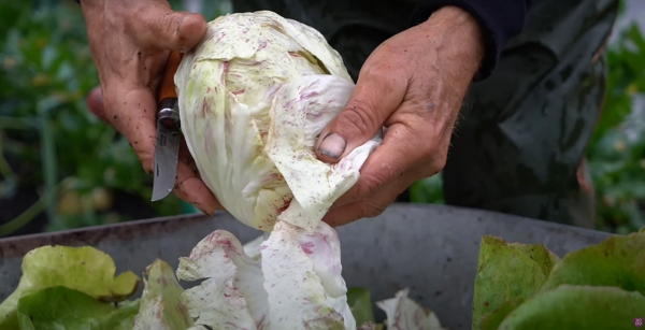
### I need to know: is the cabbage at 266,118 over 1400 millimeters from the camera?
no

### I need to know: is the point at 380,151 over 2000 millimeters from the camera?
no

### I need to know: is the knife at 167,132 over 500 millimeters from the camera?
yes

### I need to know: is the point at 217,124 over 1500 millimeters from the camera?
no

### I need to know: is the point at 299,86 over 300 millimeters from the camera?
yes

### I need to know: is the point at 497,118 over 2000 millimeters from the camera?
no

